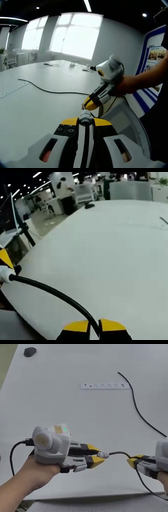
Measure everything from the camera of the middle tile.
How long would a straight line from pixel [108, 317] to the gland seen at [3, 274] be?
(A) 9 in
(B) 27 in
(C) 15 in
(A) 9 in
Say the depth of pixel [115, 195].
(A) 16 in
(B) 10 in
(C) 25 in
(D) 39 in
(D) 39 in
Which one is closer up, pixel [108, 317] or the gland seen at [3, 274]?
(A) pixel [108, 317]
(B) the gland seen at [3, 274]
(B) the gland seen at [3, 274]
